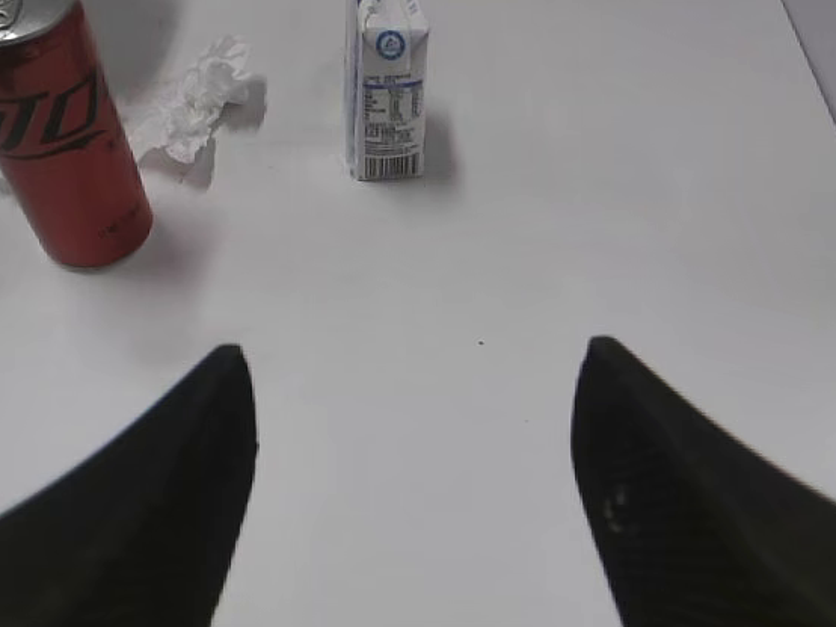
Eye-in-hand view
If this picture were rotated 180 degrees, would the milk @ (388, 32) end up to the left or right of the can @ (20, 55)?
left
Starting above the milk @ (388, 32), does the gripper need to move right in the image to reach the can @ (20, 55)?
no
